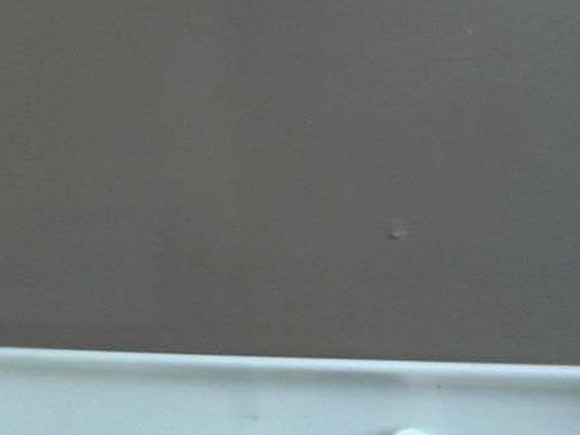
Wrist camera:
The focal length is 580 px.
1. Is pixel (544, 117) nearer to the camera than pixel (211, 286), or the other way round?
pixel (544, 117)
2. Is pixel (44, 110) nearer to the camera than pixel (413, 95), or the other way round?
pixel (413, 95)
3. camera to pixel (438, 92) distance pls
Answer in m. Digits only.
0.194
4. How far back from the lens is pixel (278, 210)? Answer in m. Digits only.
0.208
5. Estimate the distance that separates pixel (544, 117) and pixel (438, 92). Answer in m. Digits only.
0.036
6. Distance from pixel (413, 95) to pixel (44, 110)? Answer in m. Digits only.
0.145
